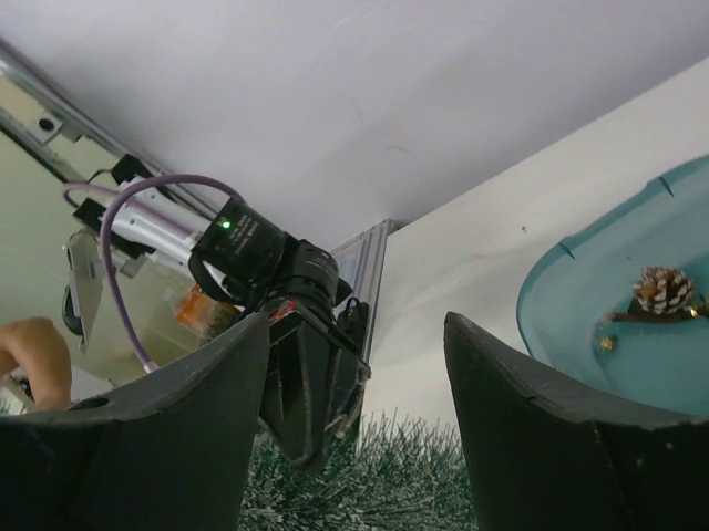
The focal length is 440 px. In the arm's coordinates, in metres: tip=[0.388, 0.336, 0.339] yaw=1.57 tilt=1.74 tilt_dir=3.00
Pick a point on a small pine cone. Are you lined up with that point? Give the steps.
Small pine cone: at (663, 292)
Spot straight below the gripper: below the picture
Gap right in the picture ≈ 0.110 m
Gap up in the picture ≈ 0.170 m
Picture right, in the arm's axes = (cos(yaw), sin(yaw)) = (cos(1.57), sin(1.57)) = (0.001, 1.000)
Picture up, in the arm's axes = (-sin(yaw), cos(yaw)) = (-1.000, 0.001)
Move = gap right × picture right + gap up × picture up = 0.110 × (0.001, 1.000) + 0.170 × (-1.000, 0.001) = (-0.170, 0.110) m
Goal = tip + move = (0.388, 0.336) + (-0.170, 0.110) = (0.218, 0.446) m
Distance to move = √((-0.170)² + 0.110²) = 0.202 m
Lined up (within 0.02 m)? 0.202 ≥ 0.02, so no
